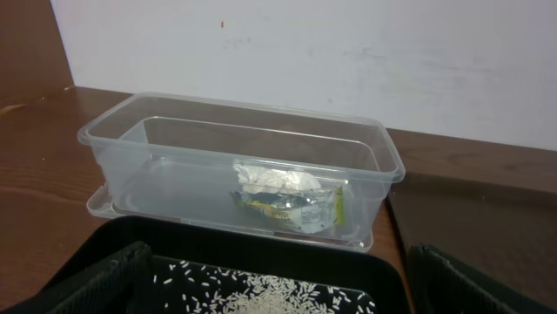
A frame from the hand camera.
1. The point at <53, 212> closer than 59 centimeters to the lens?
yes
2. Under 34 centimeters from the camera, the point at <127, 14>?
no
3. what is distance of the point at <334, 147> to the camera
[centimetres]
38.7
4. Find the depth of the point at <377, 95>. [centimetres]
58.5
